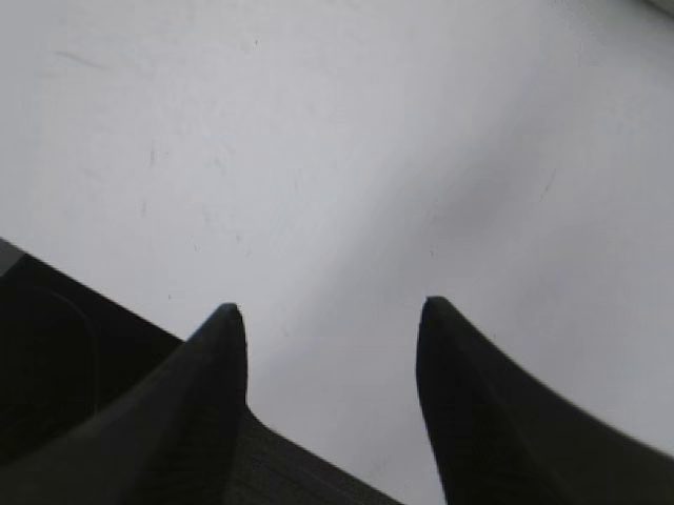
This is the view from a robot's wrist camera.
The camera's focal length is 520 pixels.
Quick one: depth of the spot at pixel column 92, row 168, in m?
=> Close to 0.303 metres.
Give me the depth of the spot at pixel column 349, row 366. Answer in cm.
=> About 33.8 centimetres.
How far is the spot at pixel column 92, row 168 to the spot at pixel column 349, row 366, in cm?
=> My estimate is 19.8 centimetres.
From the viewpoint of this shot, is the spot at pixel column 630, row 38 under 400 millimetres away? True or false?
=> true
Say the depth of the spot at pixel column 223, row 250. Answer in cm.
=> The camera is 31.7 centimetres from the spot at pixel column 223, row 250.
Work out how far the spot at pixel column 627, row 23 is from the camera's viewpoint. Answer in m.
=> Roughly 0.293 metres from the viewpoint.
